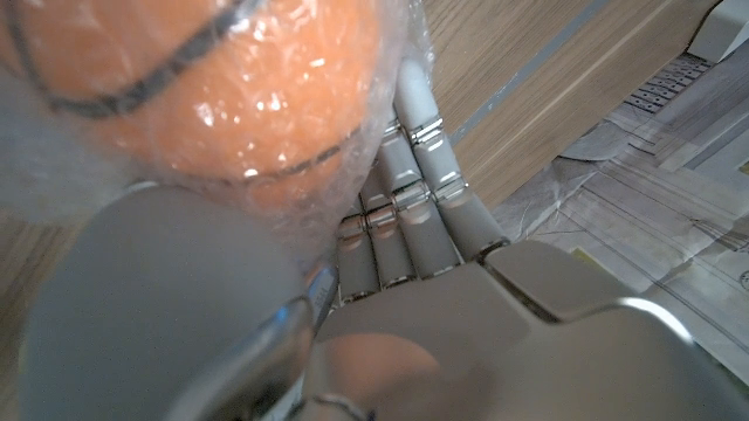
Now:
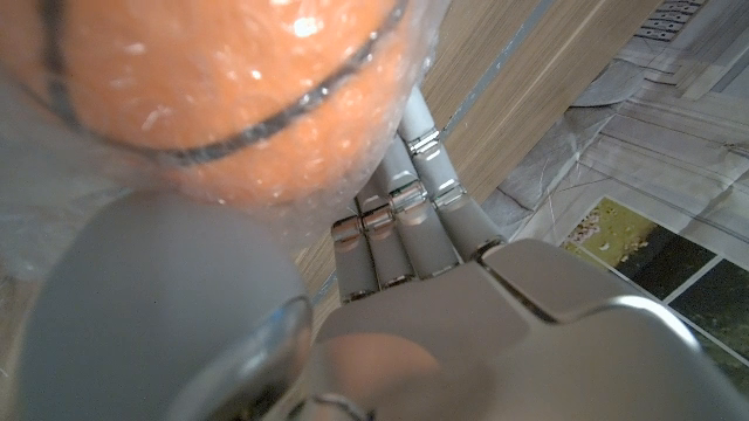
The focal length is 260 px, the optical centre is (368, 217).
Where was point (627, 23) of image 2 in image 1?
[619, 89]
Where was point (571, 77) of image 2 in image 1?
[561, 129]
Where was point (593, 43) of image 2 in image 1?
[585, 102]
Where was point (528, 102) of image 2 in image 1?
[517, 145]
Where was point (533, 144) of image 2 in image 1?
[519, 185]
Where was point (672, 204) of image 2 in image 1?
[637, 266]
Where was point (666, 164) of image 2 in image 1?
[636, 227]
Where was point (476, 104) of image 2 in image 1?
[466, 138]
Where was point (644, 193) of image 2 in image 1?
[613, 251]
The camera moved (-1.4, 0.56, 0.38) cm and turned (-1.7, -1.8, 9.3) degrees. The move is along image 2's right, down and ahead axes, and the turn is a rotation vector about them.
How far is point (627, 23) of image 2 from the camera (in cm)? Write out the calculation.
Same point in image 1: (619, 89)
Lens distortion: small, but non-square pixels can throw off triangulation
Depth ≈ 37.6 cm
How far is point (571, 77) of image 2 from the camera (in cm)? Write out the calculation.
Same point in image 1: (561, 129)
Lens distortion: small, but non-square pixels can throw off triangulation
Depth ≈ 38.1 cm
